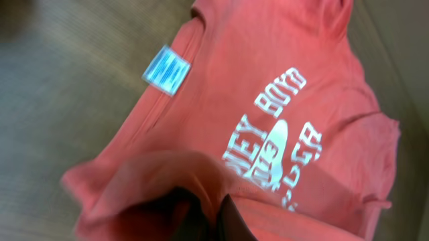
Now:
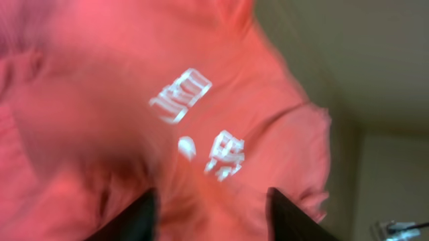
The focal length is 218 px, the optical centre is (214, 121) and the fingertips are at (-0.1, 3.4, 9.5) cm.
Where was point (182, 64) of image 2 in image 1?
[288, 63]
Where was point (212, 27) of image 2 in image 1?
[316, 34]
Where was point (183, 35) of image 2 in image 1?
[292, 40]
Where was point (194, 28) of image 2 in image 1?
[301, 35]
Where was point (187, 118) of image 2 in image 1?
[288, 104]
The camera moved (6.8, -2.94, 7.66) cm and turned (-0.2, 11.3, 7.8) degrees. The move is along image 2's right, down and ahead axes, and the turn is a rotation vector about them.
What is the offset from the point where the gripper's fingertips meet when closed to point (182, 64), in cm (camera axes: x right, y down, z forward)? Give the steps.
In image 1: (288, 63)
Lens distortion: small
Corrected for the turn = (288, 63) rotated by (0.2, -11.3, -7.8) degrees = (235, 58)
Disparity in x = 235 − 182 = 53 px
Pixels from centre = 235 − 214 = 21 px
Depth = (focal length × move right − pixels from centre × move ahead) / disparity = (218 × 6.8 − 21 × 7.66) / 53 = (1482.4 − 160.86) / 53 = 1321.54 / 53 = 24.9 cm
Right of the camera = (x − centre x) × depth / focal length = (182 − 214) × 24.9 / 218 = -3.7 cm
Down from the camera = (y − centre y) × depth / focal length = (64 − 121) × 24.9 / 218 = -6.5 cm
Offset = (right, down, depth) − fingertips = (-3.7, -6.5, 24.9) − (-0.1, 3.4, 9.5) = (-3.6, -9.9, 15.4) cm
If I closed now, would that point be between the fingertips? no
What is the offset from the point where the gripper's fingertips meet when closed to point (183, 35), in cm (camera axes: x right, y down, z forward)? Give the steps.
In image 1: (292, 40)
Lens distortion: small
Corrected for the turn = (292, 40) rotated by (0.2, -11.3, -7.8) degrees = (235, 36)
Disparity in x = 235 − 183 = 52 px
Pixels from centre = 235 − 214 = 21 px
Depth = (focal length × move right − pixels from centre × move ahead) / disparity = (218 × 6.8 − 21 × 7.66) / 52 = (1482.4 − 160.86) / 52 = 1321.54 / 52 = 25.4 cm
Right of the camera = (x − centre x) × depth / focal length = (183 − 214) × 25.4 / 218 = -3.6 cm
Down from the camera = (y − centre y) × depth / focal length = (35 − 121) × 25.4 / 218 = -10.0 cm
Offset = (right, down, depth) − fingertips = (-3.6, -10.0, 25.4) − (-0.1, 3.4, 9.5) = (-3.5, -13.4, 15.9) cm
If I closed now, would that point be between the fingertips? no
